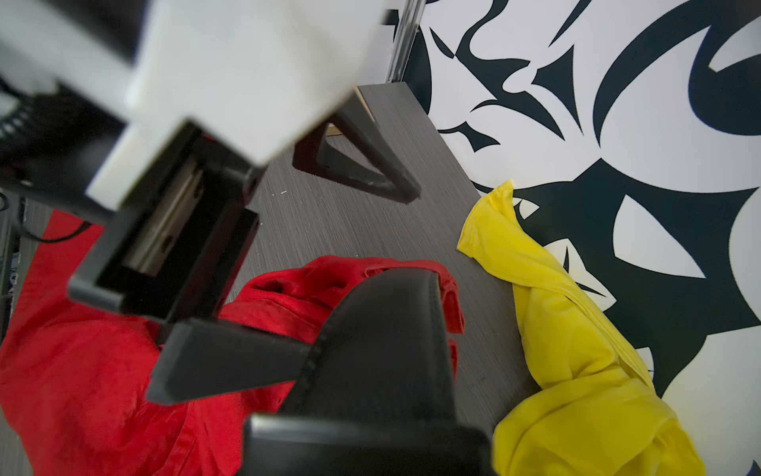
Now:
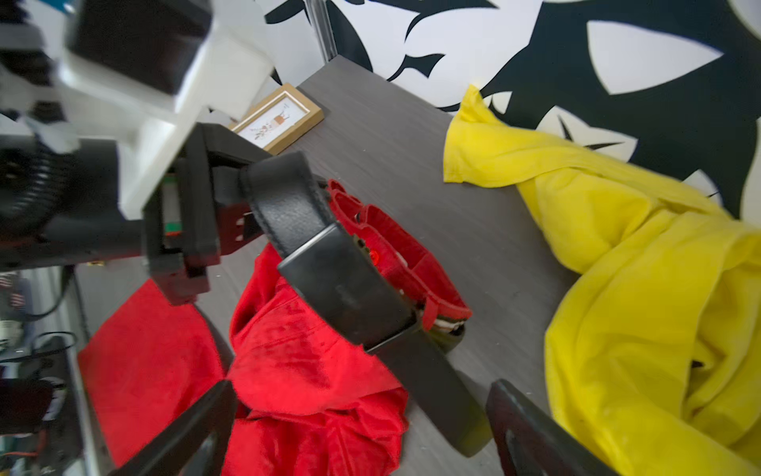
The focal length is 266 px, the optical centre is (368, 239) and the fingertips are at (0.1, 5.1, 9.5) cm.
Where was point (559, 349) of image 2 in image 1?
[500, 446]
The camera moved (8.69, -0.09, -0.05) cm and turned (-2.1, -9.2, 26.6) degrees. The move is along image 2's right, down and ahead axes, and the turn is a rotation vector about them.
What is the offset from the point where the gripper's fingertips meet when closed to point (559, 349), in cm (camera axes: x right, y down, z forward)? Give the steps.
Match in image 1: (500, 446)
Lens distortion: small
With the camera's turn undone = (500, 446) rotated by (2.1, 9.2, -26.6) degrees = (642, 358)
Shift in x = 642 − 559 = 83 px
Pixels from centre = 642 − 368 = 274 px
Depth = (focal length × move right − pixels from centre × move ahead) ÷ shift = (266 × 8.69 − 274 × (-0.05)) ÷ 83 = (2311.54 − (-13.7)) ÷ 83 = 2325.24 ÷ 83 = 28.0 cm
Right of the camera ≈ 20.2 cm
Down from the camera ≈ 10.8 cm
Offset = (right, down, depth) − fingertips = (20.2, 10.8, 28.0) − (0.1, 5.1, 9.5) = (20.1, 5.7, 18.5) cm
If I closed now, would that point be between the fingertips? no
